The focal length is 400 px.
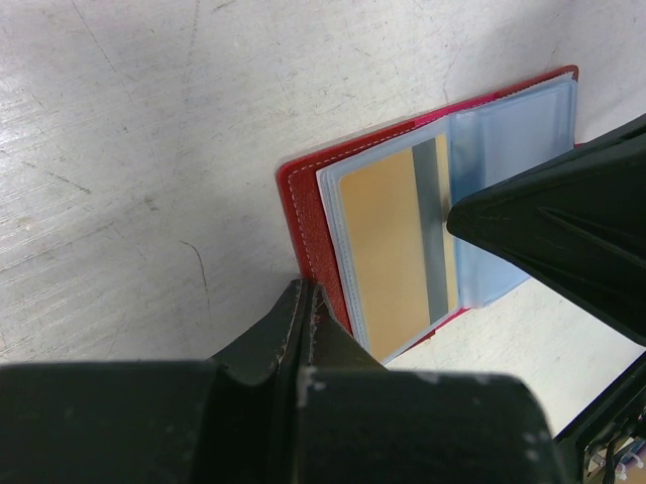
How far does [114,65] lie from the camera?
0.101 metres

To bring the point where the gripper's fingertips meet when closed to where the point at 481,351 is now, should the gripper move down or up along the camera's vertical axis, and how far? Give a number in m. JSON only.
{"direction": "down", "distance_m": 0.044}

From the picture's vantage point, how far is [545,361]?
27.3cm

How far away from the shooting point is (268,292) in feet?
0.480

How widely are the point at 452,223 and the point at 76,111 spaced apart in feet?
0.431

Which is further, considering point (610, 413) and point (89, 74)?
point (610, 413)

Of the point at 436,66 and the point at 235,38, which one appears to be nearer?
the point at 235,38

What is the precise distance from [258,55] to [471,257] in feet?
0.414

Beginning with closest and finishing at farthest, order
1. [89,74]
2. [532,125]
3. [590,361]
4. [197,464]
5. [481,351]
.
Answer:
[197,464], [89,74], [532,125], [481,351], [590,361]

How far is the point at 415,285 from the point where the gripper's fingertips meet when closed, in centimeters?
5.3

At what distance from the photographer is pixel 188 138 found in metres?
0.116

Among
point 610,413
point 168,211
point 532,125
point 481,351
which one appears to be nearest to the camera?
point 168,211

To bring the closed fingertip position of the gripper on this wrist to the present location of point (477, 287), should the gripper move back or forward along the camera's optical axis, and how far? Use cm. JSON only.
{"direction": "forward", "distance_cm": 4.0}

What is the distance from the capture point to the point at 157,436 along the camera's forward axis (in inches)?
1.19

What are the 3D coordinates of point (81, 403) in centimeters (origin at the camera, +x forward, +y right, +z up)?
(3.2, -1.9, -1.3)

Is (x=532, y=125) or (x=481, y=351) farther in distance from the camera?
(x=481, y=351)

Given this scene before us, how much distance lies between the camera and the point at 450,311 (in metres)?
0.193

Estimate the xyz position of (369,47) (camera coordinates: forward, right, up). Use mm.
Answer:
(135, 17, 68)

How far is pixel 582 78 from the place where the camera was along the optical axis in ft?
0.641

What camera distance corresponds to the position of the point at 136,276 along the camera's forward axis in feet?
0.397

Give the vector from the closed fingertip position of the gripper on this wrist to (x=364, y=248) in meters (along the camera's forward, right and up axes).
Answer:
(0.006, 0.022, 0.016)

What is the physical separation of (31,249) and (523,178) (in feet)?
0.502

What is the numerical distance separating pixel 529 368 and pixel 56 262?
0.276 meters

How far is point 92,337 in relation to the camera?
120mm

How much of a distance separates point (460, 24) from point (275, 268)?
11.6 centimetres

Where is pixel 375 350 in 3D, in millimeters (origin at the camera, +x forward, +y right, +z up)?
(175, 24, -46)

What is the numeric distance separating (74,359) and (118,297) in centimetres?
2.3
